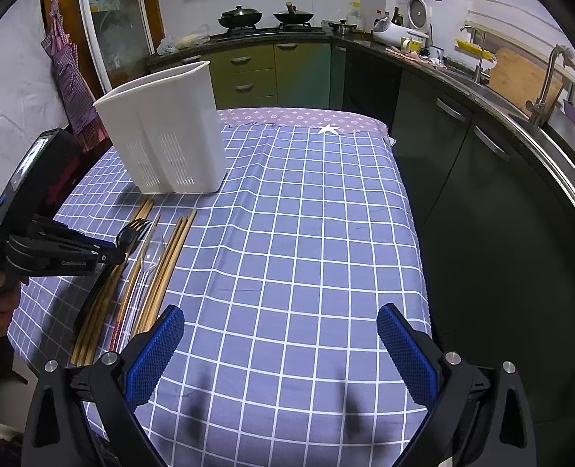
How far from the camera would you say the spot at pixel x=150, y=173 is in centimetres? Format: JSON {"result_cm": 26.7}
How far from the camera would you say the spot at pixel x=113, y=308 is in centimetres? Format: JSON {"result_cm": 19.4}
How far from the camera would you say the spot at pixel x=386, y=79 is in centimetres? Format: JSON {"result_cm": 81.6}
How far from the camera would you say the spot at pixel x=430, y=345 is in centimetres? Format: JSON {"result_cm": 7.2}
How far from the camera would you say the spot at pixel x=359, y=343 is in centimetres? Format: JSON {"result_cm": 17.5}
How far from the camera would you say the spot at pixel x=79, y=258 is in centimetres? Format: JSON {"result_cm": 16.1}
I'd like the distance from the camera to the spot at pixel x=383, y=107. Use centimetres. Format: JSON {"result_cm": 93.1}
